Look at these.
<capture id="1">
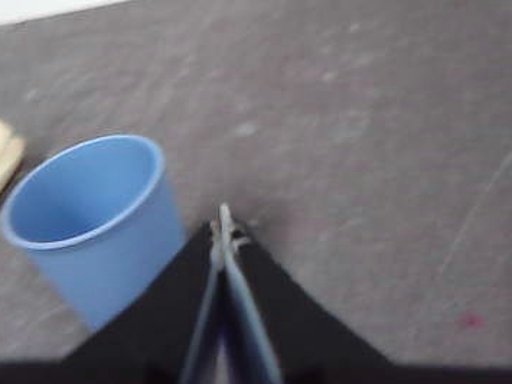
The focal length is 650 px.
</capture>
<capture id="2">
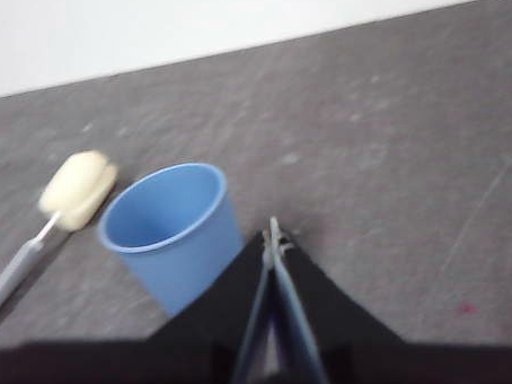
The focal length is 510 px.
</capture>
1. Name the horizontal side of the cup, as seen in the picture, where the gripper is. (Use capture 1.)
right
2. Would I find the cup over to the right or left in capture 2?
left
